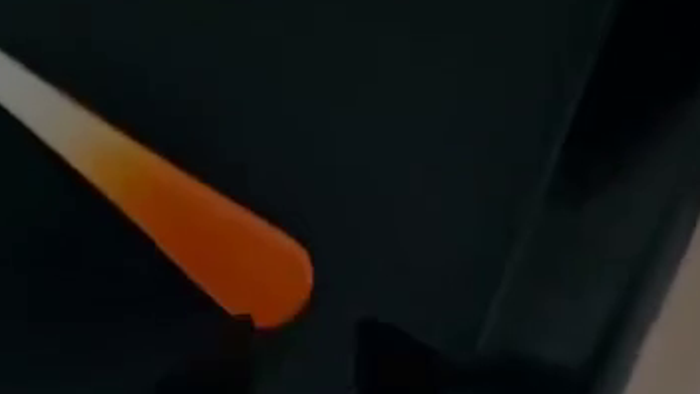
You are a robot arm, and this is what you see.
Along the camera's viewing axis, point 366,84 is 0.124 m out.
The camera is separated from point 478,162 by 0.135 m.
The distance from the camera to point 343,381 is 0.127 m.
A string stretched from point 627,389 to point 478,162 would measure 0.074 m.
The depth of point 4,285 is 0.101 m.
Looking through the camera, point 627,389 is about 0.164 m away.
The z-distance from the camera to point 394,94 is 0.126 m.
